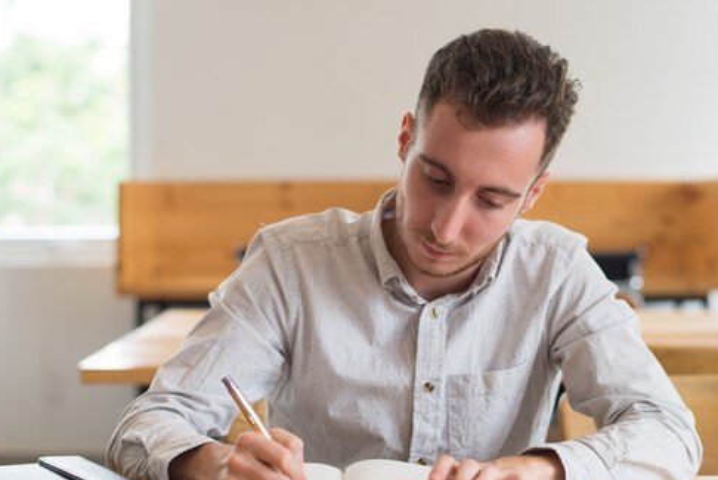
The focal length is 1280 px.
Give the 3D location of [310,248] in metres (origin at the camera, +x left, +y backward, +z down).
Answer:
(0.06, -1.73, 0.01)

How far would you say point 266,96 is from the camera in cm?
488

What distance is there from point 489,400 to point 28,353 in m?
3.60

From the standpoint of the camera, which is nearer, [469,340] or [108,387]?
[469,340]

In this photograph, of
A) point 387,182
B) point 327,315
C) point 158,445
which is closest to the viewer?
point 158,445

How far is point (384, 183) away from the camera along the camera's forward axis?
15.7 ft

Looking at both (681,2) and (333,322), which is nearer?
(333,322)

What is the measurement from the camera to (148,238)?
15.8 feet

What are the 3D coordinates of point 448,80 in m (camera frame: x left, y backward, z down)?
(-0.11, -1.55, -0.19)

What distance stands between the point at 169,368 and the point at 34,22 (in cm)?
373

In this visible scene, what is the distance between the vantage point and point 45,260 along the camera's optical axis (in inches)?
196

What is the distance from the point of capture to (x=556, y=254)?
174 centimetres

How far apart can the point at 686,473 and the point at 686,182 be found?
344 centimetres

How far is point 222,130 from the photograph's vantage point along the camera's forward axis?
4.89 metres

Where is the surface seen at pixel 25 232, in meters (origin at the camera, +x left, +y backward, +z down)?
(1.31, -5.07, -0.03)

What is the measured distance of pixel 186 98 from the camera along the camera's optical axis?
4884 mm

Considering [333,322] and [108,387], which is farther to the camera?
[108,387]

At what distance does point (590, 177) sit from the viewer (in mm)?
4885

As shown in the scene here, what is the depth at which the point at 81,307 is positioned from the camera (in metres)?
4.96

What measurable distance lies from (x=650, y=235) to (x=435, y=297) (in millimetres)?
3289

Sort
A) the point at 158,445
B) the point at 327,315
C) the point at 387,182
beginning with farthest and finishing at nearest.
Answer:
1. the point at 387,182
2. the point at 327,315
3. the point at 158,445

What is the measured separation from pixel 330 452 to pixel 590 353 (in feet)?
1.21

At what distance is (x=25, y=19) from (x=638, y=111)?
2.40 m
